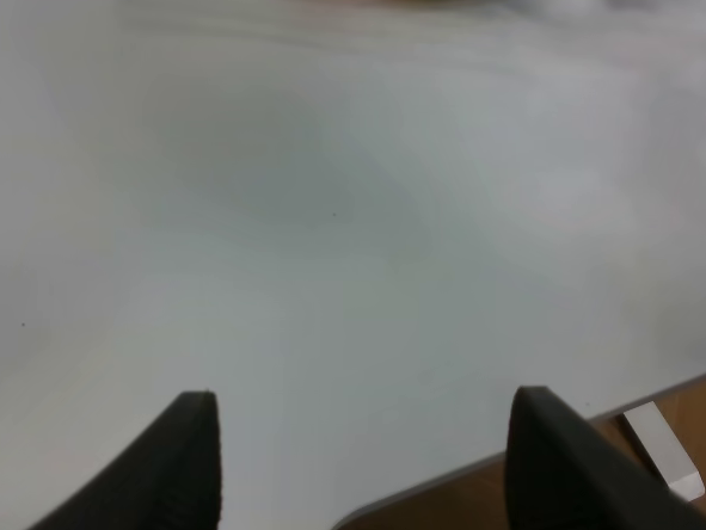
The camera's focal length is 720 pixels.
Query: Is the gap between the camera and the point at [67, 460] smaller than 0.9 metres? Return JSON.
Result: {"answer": true}
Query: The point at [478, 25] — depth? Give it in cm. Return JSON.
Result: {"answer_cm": 62}
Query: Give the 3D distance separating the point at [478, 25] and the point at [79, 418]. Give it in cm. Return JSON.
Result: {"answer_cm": 45}
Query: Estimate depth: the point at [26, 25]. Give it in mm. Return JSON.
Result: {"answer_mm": 569}
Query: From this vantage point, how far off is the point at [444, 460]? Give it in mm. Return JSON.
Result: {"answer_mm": 379}
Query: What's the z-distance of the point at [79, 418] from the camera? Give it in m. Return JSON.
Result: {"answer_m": 0.38}
